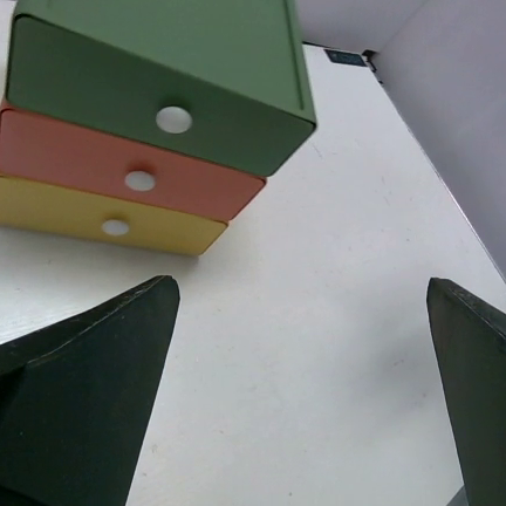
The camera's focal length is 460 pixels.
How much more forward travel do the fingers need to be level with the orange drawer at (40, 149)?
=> Approximately 15.7 cm.
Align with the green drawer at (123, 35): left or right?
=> Looks like left.
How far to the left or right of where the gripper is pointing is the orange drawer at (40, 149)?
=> Roughly 18.2 cm to the left.
